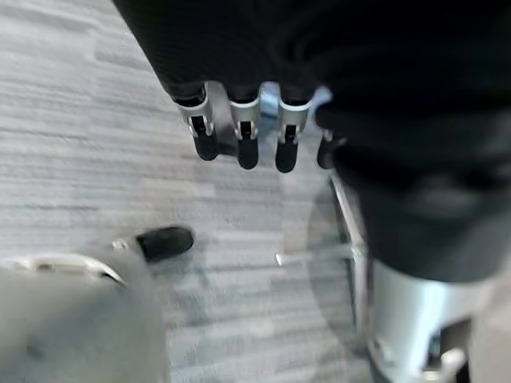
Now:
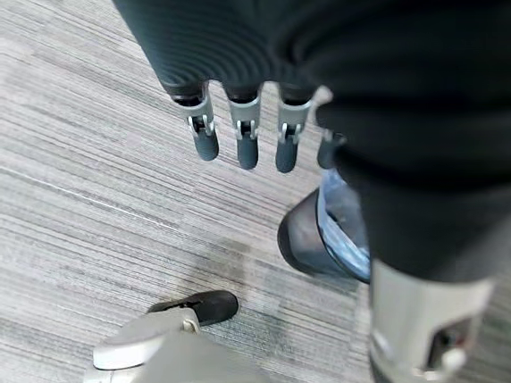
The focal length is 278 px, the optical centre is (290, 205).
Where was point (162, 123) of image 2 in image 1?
[16, 29]
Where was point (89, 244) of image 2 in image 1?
out of view
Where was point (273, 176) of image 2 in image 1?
hidden
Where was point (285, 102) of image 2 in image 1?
on the gripper
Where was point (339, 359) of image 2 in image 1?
[283, 218]
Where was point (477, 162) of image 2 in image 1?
on the gripper
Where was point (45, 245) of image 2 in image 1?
out of view
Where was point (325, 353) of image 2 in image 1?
[269, 216]
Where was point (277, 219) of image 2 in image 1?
hidden
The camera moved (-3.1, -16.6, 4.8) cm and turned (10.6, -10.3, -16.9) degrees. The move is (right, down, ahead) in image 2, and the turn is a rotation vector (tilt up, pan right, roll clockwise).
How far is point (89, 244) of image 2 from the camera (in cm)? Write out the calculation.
In image 1: out of view, so can't triangulate
Depth: about 51.5 cm
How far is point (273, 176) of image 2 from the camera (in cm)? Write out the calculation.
In image 1: hidden, so can't triangulate
Depth: about 63.7 cm
